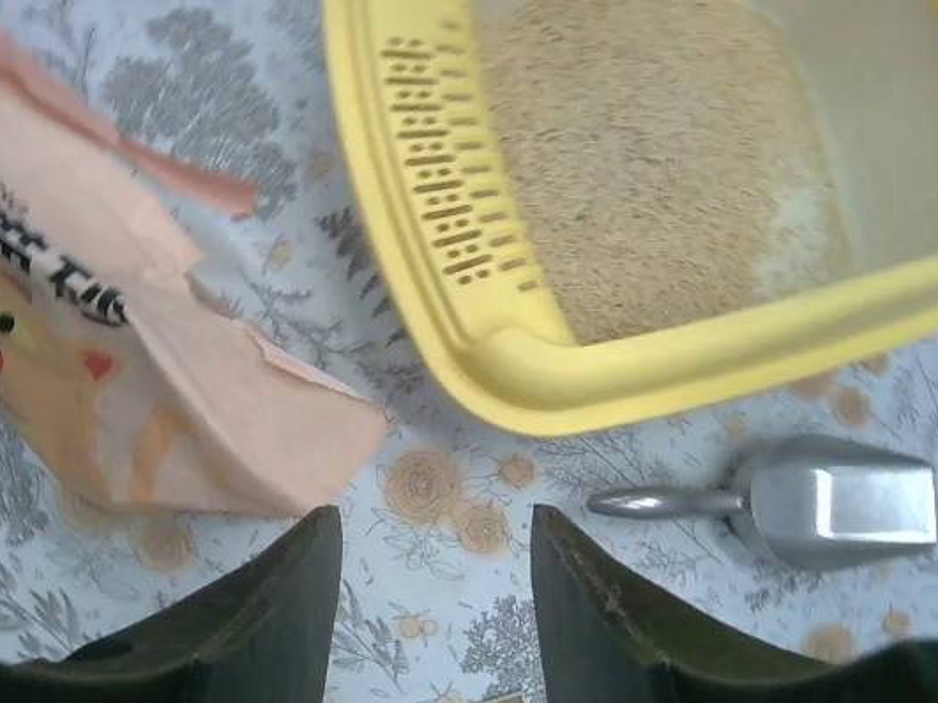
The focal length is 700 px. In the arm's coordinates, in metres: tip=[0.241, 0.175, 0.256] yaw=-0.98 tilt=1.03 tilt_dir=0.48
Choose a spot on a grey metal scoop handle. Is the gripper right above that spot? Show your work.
Grey metal scoop handle: pixel (647, 504)
Going straight down, the gripper lands at: (359, 527)
Gap right in the image ≈ 0.147 m
Gap up in the image ≈ 0.013 m
Image right, in the arm's axes = (cos(yaw), sin(yaw)) = (cos(-0.98), sin(-0.98)) = (0.557, -0.830)
Image up, in the arm's axes = (-sin(yaw), cos(yaw)) = (0.830, 0.557)
Move = gap right × image right + gap up × image up = 0.147 × (0.557, -0.830) + 0.013 × (0.830, 0.557) = (0.093, -0.115) m
New position = tip + move = (0.241, 0.175) + (0.093, -0.115) = (0.334, 0.060) m
Length of the move = √(0.093² + (-0.115)²) = 0.148 m
Lined up (within 0.02 m)? 0.148 ≥ 0.02, so no
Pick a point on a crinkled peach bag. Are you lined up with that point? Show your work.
Crinkled peach bag: pixel (39, 269)
Going straight down, the gripper lands at: (359, 527)
Gap right in the image ≈ -0.112 m
Gap up in the image ≈ 0.076 m
Image right, in the arm's axes = (cos(yaw), sin(yaw)) = (cos(-0.98), sin(-0.98)) = (0.557, -0.830)
Image up, in the arm's axes = (-sin(yaw), cos(yaw)) = (0.830, 0.557)
Move = gap right × image right + gap up × image up = -0.112 × (0.557, -0.830) + 0.076 × (0.830, 0.557) = (0.001, 0.135) m
New position = tip + move = (0.241, 0.175) + (0.001, 0.135) = (0.242, 0.310) m
Length of the move = √(0.001² + 0.135²) = 0.135 m
Lined up (within 0.02 m)? 0.135 ≥ 0.02, so no
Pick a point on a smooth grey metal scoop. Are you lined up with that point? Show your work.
Smooth grey metal scoop: pixel (816, 502)
Going straight down, the gripper lands at: (359, 527)
Gap right in the image ≈ 0.279 m
Gap up in the image ≈ 0.017 m
Image right, in the arm's axes = (cos(yaw), sin(yaw)) = (cos(-0.98), sin(-0.98)) = (0.557, -0.830)
Image up, in the arm's axes = (-sin(yaw), cos(yaw)) = (0.830, 0.557)
Move = gap right × image right + gap up × image up = 0.279 × (0.557, -0.830) + 0.017 × (0.830, 0.557) = (0.170, -0.222) m
New position = tip + move = (0.241, 0.175) + (0.170, -0.222) = (0.411, -0.047) m
Length of the move = √(0.170² + (-0.222)²) = 0.280 m
Lined up (within 0.02 m)? 0.280 ≥ 0.02, so no
